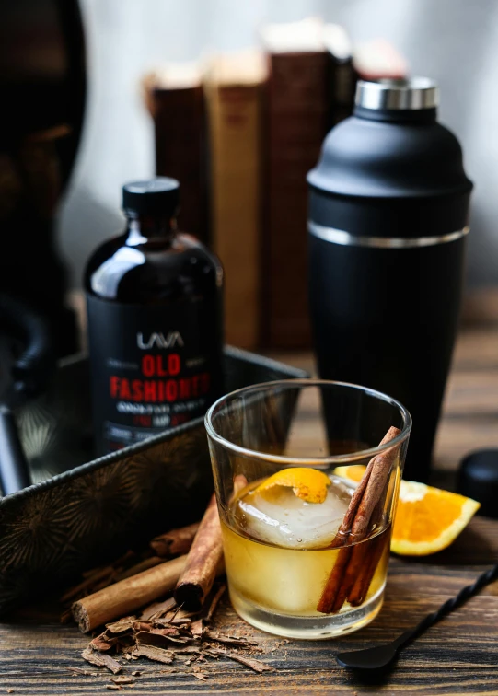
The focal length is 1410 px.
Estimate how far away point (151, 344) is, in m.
0.728
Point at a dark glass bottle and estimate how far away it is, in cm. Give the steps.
Position in the image: (151, 321)
Endpoints: (145, 437), (159, 178)
Span in pixels = sqrt((159 - 145)^2 + (437 - 178)^2) = 259 px
Real span ≈ 13.6 cm
Distance = focal length * real span / span in pixels = 1410 * 13.6 / 259 = 74.0 cm
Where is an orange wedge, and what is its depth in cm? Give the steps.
Position in the image: (422, 516)
Endpoints: (334, 471), (461, 530)
Span in pixels = sqrt((461 - 334)^2 + (530 - 471)^2) = 140 px
Real span ≈ 7.2 cm
Distance = focal length * real span / span in pixels = 1410 * 7.2 / 140 = 72.5 cm
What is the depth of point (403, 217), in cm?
73.5
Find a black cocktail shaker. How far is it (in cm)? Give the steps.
Position in the image: (390, 251)
Endpoints: (387, 83), (407, 478)
Span in pixels = sqrt((407 - 387)^2 + (478 - 83)^2) = 396 px
Real span ≈ 21.1 cm
Distance = focal length * real span / span in pixels = 1410 * 21.1 / 396 = 75.1 cm
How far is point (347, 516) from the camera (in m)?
0.644
